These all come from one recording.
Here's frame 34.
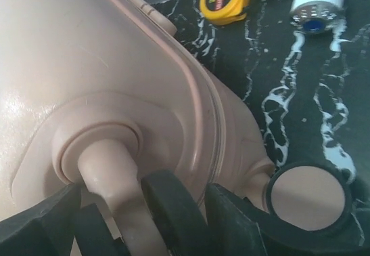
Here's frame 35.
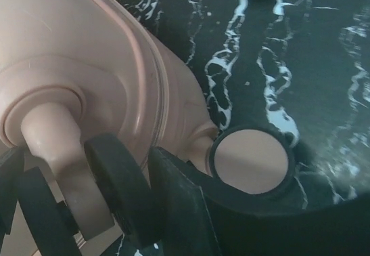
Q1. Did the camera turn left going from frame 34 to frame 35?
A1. No.

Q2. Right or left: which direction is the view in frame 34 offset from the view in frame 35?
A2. Left.

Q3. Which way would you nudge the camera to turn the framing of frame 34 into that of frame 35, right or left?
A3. Right.

